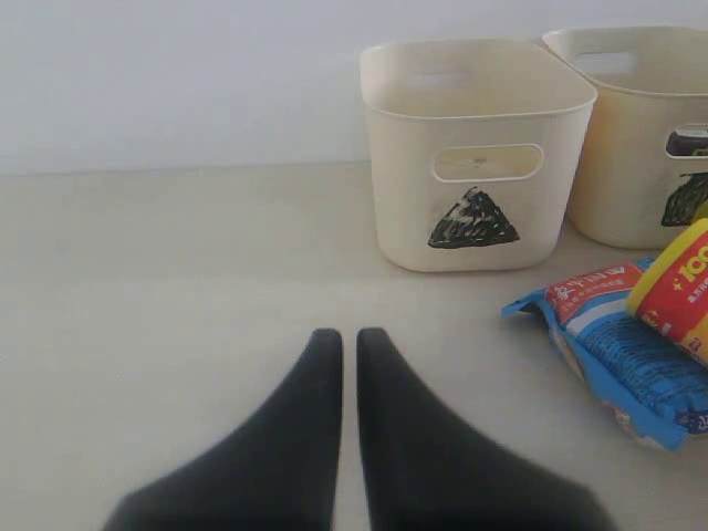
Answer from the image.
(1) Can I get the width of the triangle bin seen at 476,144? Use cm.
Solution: About 15.5 cm.
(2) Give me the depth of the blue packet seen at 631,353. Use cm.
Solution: About 30.8 cm.
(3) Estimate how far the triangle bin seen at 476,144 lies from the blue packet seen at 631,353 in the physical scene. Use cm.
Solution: About 16.6 cm.
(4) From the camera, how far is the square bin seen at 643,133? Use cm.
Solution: About 41.3 cm.
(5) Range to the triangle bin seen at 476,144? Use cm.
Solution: About 38.3 cm.
